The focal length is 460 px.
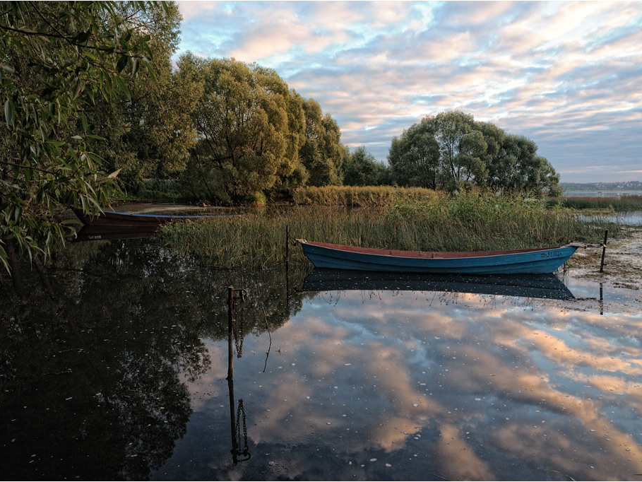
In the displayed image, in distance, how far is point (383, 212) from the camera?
14685 millimetres

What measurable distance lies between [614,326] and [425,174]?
34.1 m

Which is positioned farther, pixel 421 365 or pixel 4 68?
pixel 421 365

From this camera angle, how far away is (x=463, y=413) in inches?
163

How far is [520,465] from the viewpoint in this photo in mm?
3377

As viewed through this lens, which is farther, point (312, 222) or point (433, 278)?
point (312, 222)

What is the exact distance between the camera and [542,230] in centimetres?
1351

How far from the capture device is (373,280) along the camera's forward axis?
10.2 metres

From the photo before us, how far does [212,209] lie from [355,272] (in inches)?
562

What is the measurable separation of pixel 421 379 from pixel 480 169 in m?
35.2

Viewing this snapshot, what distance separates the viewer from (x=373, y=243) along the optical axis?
12919mm

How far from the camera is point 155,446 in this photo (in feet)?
11.9

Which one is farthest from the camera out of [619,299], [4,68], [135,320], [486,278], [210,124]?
[210,124]

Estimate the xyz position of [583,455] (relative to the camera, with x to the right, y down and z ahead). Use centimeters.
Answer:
(204, 166, 350)

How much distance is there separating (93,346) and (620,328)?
7226mm

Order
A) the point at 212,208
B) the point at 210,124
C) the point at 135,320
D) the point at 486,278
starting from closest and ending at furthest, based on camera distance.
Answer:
1. the point at 135,320
2. the point at 486,278
3. the point at 212,208
4. the point at 210,124

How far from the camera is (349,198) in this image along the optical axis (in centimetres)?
2662

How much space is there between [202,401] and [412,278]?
22.4 ft

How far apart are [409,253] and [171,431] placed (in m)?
7.93

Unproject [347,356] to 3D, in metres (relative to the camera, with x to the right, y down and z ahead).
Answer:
(0.32, 1.41, 5.56)

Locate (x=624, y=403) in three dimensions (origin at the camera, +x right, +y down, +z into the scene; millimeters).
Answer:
(2931, 1563, 4360)

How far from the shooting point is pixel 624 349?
5766 mm

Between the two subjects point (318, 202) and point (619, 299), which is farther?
point (318, 202)
